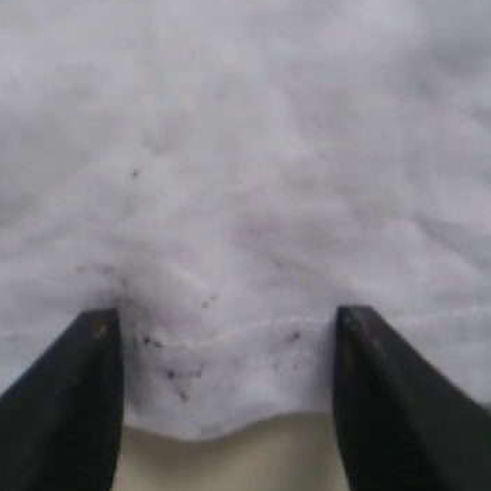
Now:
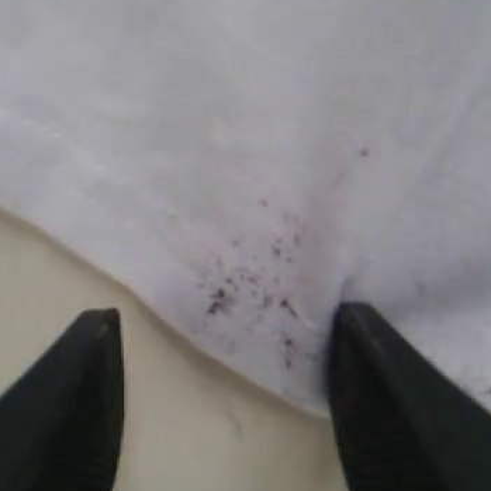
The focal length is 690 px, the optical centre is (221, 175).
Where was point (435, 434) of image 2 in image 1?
on the gripper
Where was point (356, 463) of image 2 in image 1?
on the gripper
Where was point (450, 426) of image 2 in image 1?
on the gripper
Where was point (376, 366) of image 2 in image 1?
on the gripper
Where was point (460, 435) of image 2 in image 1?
on the gripper
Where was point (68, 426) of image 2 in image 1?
on the gripper
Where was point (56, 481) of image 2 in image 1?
on the gripper
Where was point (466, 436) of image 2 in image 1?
on the gripper
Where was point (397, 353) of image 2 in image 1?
on the gripper
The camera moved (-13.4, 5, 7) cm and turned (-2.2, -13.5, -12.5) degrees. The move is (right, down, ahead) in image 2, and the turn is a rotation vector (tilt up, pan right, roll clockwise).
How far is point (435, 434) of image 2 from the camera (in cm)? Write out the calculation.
Same point in image 1: it moves with the camera, so can't triangulate
Depth by eye ≈ 7.8 cm
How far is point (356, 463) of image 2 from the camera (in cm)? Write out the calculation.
Same point in image 1: it moves with the camera, so can't triangulate
Depth by eye ≈ 10.7 cm
